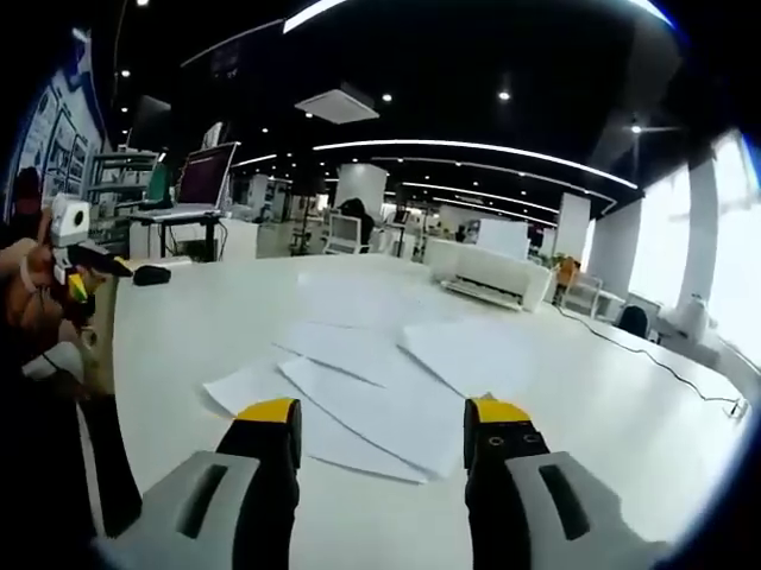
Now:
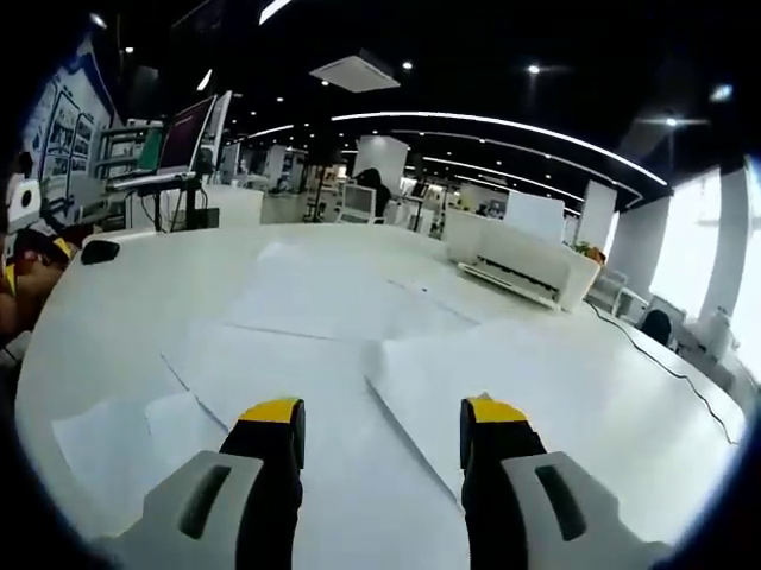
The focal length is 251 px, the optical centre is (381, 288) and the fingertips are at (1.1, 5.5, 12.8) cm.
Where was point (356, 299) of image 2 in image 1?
[361, 316]
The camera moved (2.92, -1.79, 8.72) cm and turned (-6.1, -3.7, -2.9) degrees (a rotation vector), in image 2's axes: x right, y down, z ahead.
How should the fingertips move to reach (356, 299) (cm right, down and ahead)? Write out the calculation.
Same point in image 1: (361, 316)
Lens distortion: small
With the camera's turn undone = (361, 316) rotated by (6.1, 3.7, 2.9) degrees = (377, 288)
Shift in x = 377 - 356 = 21 px
Pixels from centre = 377 - 381 = -4 px
Depth = (focal length * move right - pixels from centre * move ahead) / shift = (251 * 2.92 - (-4) * 8.72) / 21 = (732.92 - (-34.88)) / 21 = 767.8 / 21 = 36.6 cm
Right of the camera = (x - centre x) * depth / focal length = (356 - 381) * 36.6 / 251 = -3.6 cm
Down from the camera = (y - centre y) * depth / focal length = (299 - 288) * 36.6 / 251 = 1.6 cm
From the fingertips = (right, down, depth) - fingertips = (-3.6, 1.6, 36.6) - (1.1, 5.5, 12.8) = (-4.7, -3.9, 23.8) cm
Is that point where the fingertips would close? no
